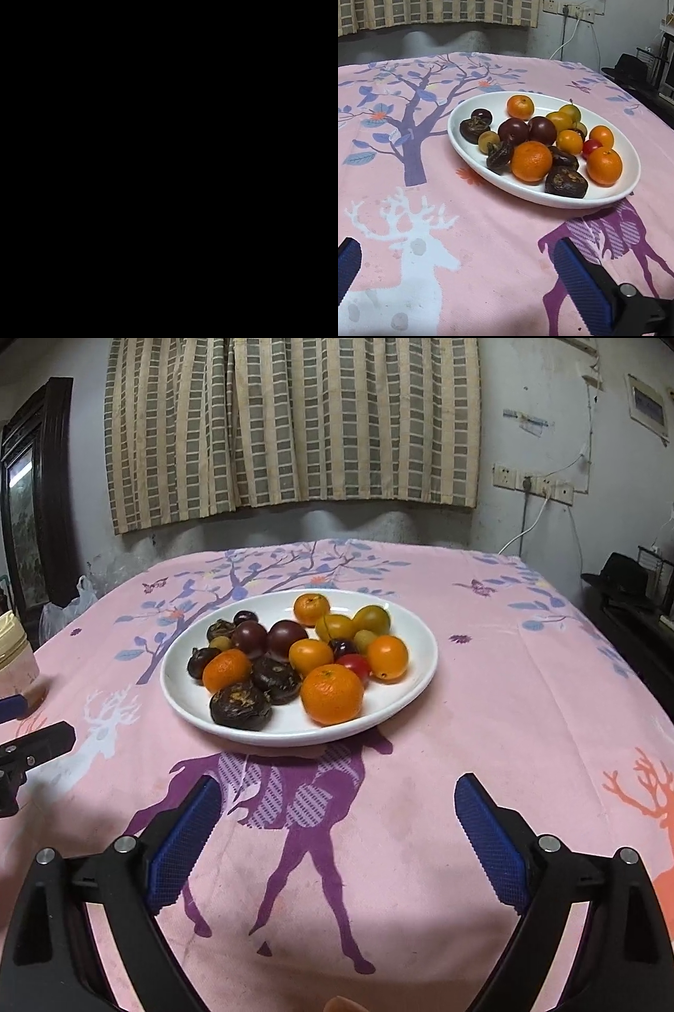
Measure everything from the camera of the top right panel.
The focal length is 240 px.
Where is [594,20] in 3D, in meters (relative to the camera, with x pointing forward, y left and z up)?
(1.113, -0.556, 0.833)

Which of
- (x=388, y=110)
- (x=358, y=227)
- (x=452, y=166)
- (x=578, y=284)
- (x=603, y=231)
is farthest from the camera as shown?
(x=388, y=110)

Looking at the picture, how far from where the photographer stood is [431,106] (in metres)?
0.376

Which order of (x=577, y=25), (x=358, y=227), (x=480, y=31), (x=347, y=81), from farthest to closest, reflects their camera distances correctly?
(x=577, y=25)
(x=480, y=31)
(x=347, y=81)
(x=358, y=227)

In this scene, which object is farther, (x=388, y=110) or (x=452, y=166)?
(x=388, y=110)

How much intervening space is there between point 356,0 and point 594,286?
1.030 m

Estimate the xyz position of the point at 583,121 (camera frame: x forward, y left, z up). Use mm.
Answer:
(377, -131, 76)

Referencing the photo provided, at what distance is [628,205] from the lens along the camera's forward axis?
0.260m

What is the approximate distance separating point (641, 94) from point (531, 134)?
42.61 inches

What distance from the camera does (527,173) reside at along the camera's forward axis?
238mm

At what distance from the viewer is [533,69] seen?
0.622 metres

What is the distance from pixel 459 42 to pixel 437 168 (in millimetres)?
945

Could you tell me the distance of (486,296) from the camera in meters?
0.157

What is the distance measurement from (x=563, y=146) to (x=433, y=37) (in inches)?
36.81

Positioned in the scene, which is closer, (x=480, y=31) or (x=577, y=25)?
(x=480, y=31)

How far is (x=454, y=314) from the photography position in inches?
5.53

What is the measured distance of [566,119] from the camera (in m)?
0.328

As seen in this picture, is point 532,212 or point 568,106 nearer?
point 532,212

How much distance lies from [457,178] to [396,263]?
0.358ft

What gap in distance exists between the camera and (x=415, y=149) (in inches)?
10.83

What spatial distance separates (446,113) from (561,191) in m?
0.228

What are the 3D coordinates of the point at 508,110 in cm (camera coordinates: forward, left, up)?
(36.3, -0.5, 8.9)

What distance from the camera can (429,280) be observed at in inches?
6.18
